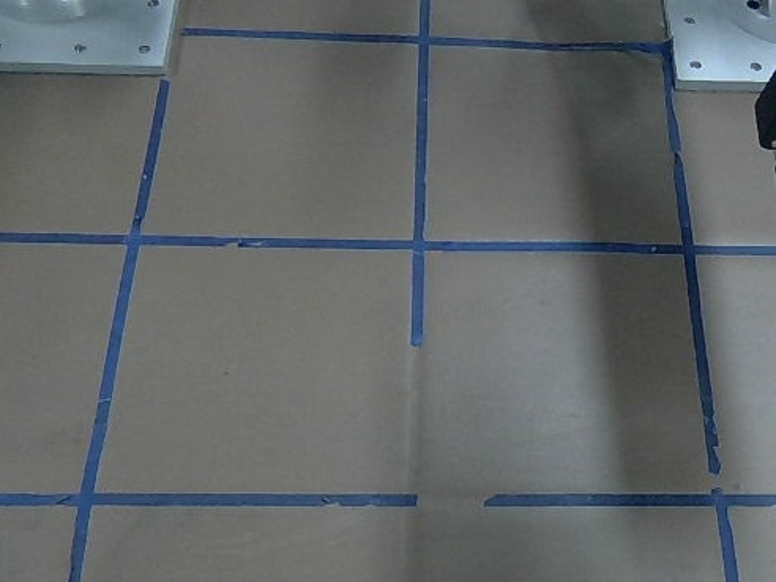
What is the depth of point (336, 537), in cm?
83.4
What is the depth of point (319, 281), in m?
0.946
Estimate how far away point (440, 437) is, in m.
0.877
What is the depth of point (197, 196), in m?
0.986
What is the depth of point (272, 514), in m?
0.838
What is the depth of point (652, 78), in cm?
108.4
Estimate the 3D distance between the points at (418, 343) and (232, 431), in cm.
16.9
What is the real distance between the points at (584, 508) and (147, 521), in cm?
33.4
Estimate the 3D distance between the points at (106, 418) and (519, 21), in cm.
55.9
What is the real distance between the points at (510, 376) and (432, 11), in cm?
41.9
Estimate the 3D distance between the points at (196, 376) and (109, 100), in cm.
31.5
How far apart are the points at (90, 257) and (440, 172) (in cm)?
31.6
